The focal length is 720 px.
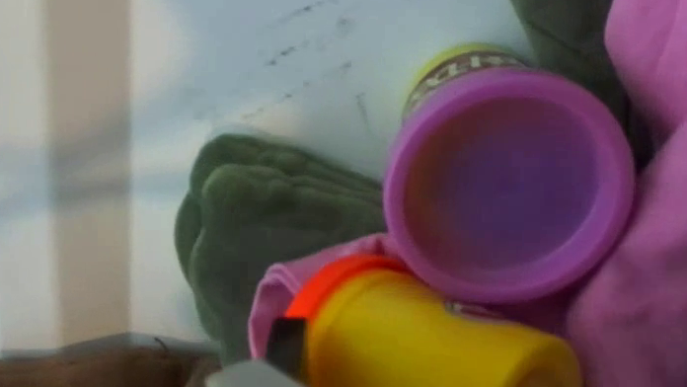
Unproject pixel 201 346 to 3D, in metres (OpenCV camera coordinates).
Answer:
(-0.045, 0.049, 0.230)

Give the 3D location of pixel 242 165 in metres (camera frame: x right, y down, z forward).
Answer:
(-0.027, -0.007, 0.197)

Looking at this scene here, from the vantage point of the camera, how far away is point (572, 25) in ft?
0.531

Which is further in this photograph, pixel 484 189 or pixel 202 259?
pixel 202 259

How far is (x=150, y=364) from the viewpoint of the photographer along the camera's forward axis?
0.736ft

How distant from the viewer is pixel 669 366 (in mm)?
149

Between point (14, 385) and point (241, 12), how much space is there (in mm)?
129

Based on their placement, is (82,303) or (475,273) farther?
(82,303)

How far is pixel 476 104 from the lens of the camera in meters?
0.139

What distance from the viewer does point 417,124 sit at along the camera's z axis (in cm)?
14.1

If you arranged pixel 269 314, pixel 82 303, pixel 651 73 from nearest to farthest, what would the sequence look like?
pixel 651 73 < pixel 269 314 < pixel 82 303

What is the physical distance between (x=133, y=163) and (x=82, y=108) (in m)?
0.020

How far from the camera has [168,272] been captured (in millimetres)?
220

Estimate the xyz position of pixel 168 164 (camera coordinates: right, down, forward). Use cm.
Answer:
(-4.9, -0.8, 20.5)

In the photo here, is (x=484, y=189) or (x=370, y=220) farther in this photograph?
(x=370, y=220)

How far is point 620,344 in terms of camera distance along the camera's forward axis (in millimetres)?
150

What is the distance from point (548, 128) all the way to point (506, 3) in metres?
0.056

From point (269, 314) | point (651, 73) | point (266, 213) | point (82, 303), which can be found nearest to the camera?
point (651, 73)

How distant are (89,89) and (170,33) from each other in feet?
0.086

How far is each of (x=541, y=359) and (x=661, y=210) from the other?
0.125ft

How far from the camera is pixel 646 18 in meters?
0.139

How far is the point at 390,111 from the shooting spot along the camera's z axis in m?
0.197
